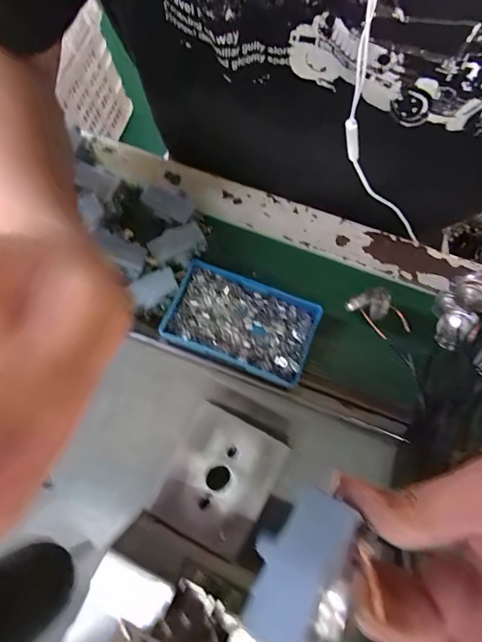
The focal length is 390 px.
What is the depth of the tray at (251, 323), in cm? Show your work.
Endpoints: (173, 297), (310, 349)
True size ≈ 12.1 cm
Apparent size = √((310 - 173)² + (349 - 297)²) = 147 px
Depth = focal length · true size / apparent size = 390 · 12.1 / 147 = 32.1 cm
